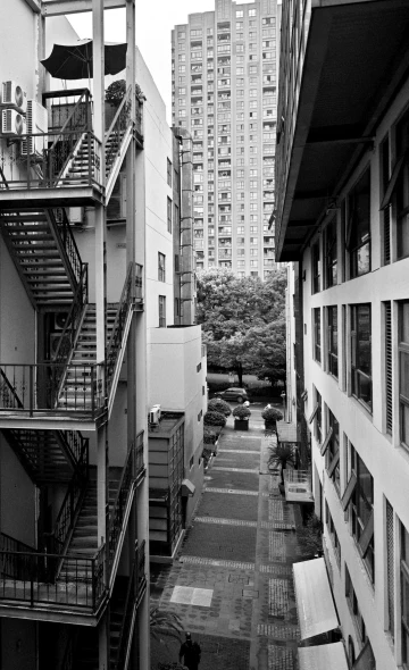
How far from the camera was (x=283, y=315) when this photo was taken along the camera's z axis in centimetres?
5790

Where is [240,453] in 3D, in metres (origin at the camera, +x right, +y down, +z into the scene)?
(2.19, 7.35, 34.34)

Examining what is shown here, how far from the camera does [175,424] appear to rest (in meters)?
20.0

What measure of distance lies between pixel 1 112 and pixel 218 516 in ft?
64.3

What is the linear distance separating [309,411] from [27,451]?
1449cm

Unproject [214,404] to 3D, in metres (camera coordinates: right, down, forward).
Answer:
(0.70, 5.28, 41.70)

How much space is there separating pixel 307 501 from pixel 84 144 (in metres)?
16.7

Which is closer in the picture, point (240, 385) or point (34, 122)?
point (34, 122)

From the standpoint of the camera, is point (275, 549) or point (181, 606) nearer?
point (181, 606)

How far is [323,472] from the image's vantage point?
56.8 ft

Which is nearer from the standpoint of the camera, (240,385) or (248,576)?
(248,576)

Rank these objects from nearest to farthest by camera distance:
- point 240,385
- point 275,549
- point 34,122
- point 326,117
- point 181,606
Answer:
point 326,117 → point 34,122 → point 181,606 → point 275,549 → point 240,385

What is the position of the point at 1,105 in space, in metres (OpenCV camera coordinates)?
(-3.32, -3.77, 8.54)

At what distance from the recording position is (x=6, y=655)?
386 inches

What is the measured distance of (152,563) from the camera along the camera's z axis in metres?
19.3

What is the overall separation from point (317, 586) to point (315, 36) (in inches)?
531

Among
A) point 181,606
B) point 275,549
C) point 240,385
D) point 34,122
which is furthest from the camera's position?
point 240,385

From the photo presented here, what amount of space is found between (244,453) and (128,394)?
24.7 meters

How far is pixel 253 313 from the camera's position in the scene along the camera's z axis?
58.2 meters

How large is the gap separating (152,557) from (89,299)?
11.5 metres

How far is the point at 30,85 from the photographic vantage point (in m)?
10.1

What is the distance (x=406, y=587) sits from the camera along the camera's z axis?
23.2 feet

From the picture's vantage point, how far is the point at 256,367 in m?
51.6
